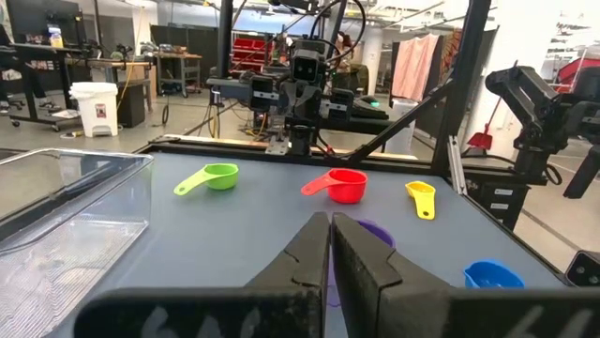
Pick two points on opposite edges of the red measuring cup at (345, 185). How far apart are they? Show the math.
True span: about 9.0 cm
Edge pixels: (316, 179), (363, 190)
Apparent span = sqrt((363 - 316)^2 + (190 - 179)^2) = 48 px
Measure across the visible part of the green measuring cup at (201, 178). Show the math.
True span: about 9.8 cm
Edge pixels: (182, 181), (237, 174)
Apparent span = sqrt((237 - 182)^2 + (181 - 174)^2) = 55 px
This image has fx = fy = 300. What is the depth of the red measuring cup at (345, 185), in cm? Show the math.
Depth = focal length * true span / apparent span = 300 * 9.0 / 48 = 56.2 cm
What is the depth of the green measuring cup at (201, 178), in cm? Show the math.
Depth = focal length * true span / apparent span = 300 * 9.8 / 55 = 53.5 cm
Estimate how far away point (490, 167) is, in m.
0.800
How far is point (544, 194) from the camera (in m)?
3.164
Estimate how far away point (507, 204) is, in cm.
77.7
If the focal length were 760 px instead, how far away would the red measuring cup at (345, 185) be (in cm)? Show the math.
Depth = focal length * true span / apparent span = 760 * 9.0 / 48 = 142.5 cm
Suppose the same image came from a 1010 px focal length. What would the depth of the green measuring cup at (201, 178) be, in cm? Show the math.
Depth = focal length * true span / apparent span = 1010 * 9.8 / 55 = 180.0 cm
